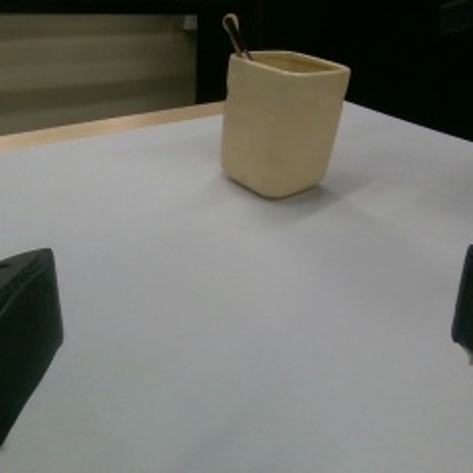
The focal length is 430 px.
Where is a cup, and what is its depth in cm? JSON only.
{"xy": [286, 85], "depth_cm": 32.3}
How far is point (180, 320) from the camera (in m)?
0.25
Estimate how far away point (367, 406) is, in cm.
20.7
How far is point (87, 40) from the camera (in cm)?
149.6
